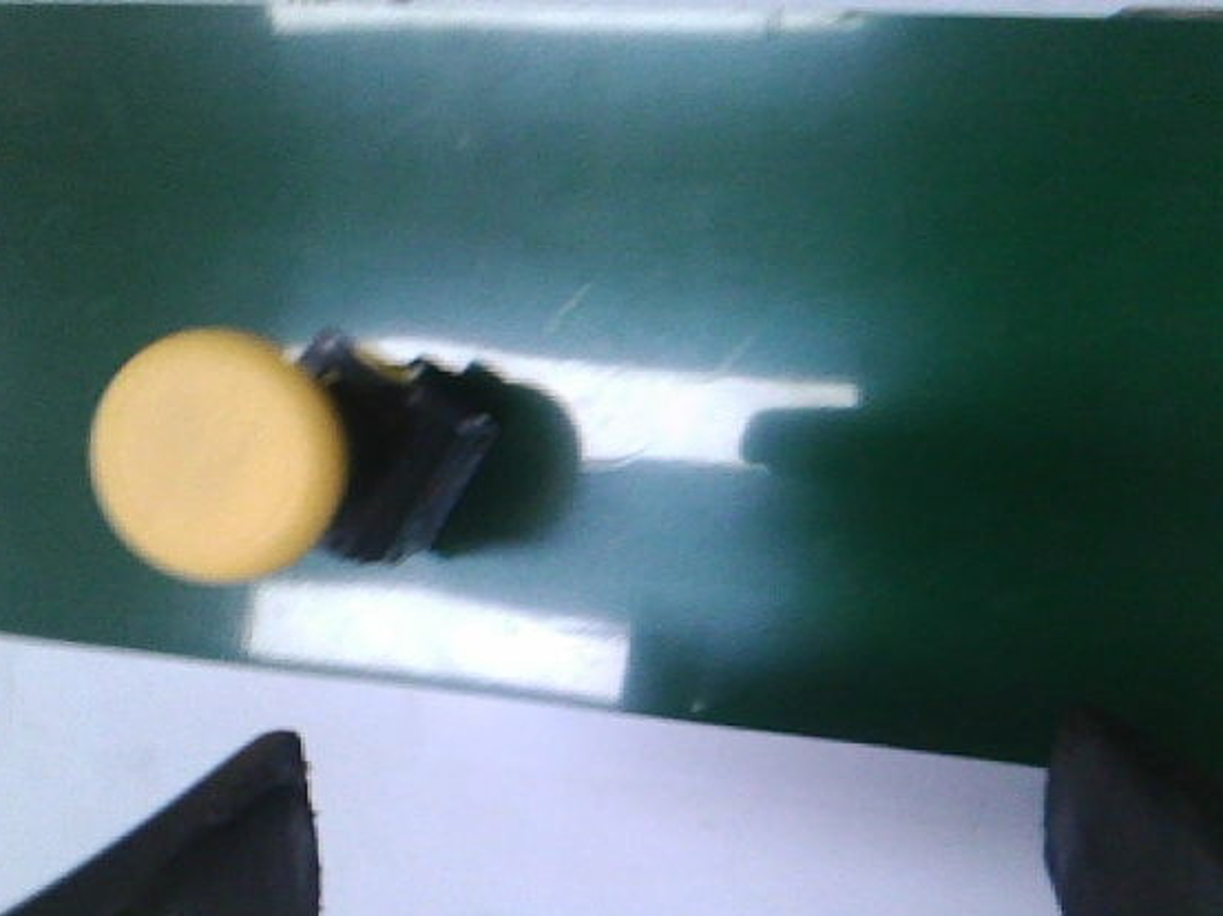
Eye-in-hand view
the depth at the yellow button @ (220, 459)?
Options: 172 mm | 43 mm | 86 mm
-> 172 mm
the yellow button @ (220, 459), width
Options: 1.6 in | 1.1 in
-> 1.6 in
